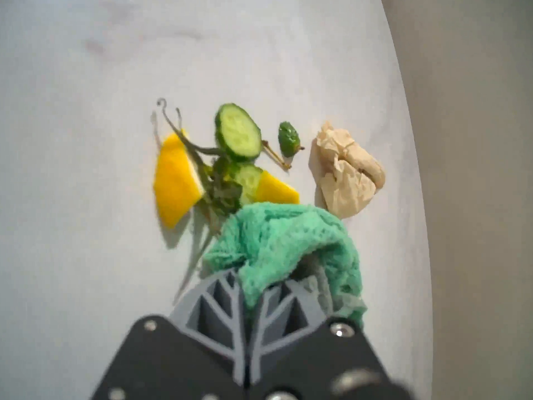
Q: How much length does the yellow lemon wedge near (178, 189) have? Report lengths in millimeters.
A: 26 mm
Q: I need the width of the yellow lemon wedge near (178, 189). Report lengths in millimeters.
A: 16 mm
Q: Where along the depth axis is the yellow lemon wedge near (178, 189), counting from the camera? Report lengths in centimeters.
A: 9.2 cm
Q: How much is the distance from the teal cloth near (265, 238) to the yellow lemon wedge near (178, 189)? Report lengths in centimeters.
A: 4.0 cm
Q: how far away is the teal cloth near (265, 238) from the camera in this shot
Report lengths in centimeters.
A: 10.8 cm
